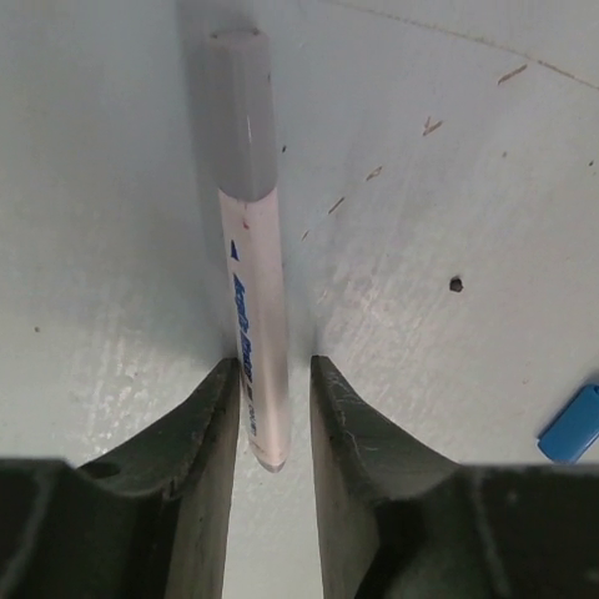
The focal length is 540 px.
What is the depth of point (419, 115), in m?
0.115
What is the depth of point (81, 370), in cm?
14.5
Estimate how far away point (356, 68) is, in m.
0.107
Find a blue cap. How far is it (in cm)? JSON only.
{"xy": [590, 411], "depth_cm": 17.7}
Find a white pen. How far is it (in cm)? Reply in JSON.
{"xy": [238, 49], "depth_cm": 9.8}
